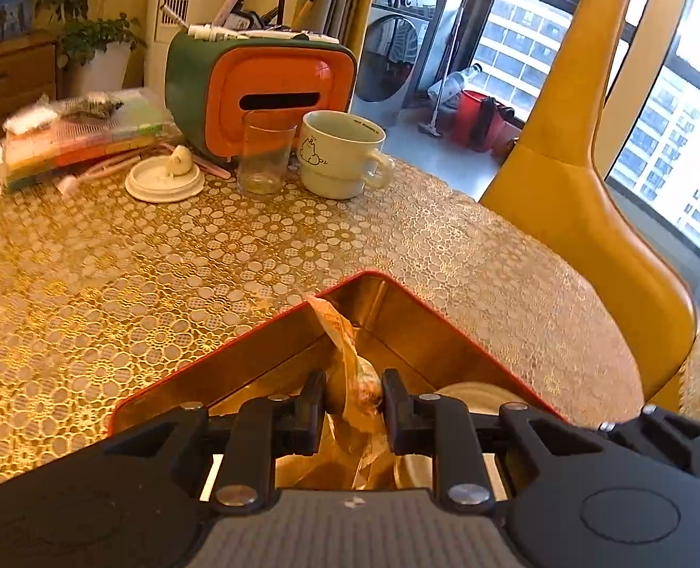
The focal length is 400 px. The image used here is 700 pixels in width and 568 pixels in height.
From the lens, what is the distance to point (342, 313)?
0.822 ft

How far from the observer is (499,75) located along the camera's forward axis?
2.373 meters

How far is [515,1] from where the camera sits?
202.4 centimetres

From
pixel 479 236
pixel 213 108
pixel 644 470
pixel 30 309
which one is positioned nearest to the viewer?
pixel 644 470

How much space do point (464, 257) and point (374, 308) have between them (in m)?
0.181

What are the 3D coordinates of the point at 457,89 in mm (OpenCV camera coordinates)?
(724, -1312, 2382)

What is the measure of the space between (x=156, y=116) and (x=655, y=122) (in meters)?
2.810

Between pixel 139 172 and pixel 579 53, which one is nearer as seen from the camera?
pixel 139 172

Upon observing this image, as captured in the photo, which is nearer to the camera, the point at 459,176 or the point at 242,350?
the point at 242,350

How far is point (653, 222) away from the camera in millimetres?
2095

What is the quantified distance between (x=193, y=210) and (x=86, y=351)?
6.97 inches

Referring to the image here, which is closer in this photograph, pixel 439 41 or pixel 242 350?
pixel 242 350

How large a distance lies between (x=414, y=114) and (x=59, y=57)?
6.717ft

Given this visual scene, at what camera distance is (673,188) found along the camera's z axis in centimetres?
195.7

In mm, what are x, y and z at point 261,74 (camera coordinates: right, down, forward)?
(-89, -211, 353)

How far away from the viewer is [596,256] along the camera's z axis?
0.737 metres

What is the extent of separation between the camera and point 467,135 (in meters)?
2.324

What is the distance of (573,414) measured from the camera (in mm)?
277

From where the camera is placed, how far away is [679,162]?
1.862 m

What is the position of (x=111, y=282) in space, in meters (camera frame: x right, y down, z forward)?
(-0.182, -0.001, 0.265)

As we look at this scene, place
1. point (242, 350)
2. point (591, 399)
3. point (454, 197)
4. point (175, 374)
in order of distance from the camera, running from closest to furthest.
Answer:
point (175, 374), point (242, 350), point (591, 399), point (454, 197)

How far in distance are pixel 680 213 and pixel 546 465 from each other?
9.755 ft

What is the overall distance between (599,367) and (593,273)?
0.526m
